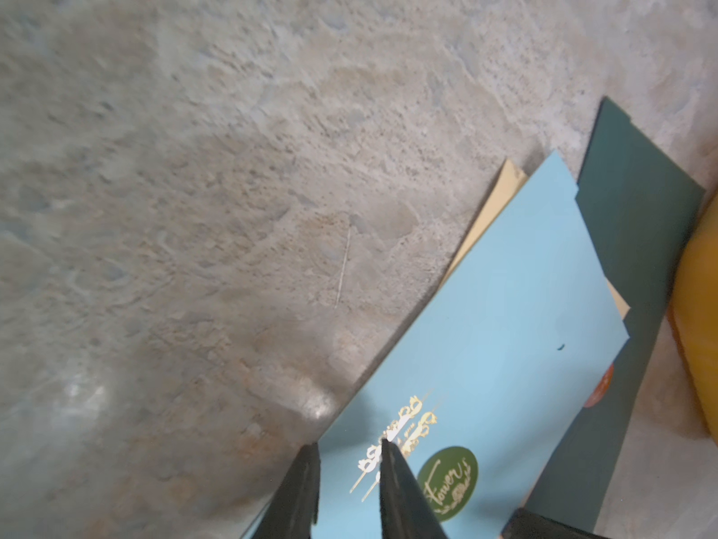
Comparing the dark green envelope at x=631, y=223 with the bare marble tabletop at x=165, y=210, the object at greater depth is the dark green envelope.
distance from the bare marble tabletop at x=165, y=210 to the dark green envelope at x=631, y=223 is roughly 19.3 centimeters
In camera coordinates, the light blue envelope at x=492, y=335 has a depth of 11.8 centimeters.
Of point x=481, y=257 and point x=590, y=520, the one in front from the camera's view is point x=481, y=257.
Point x=471, y=270 appears at a camera distance of 11.0 centimeters.
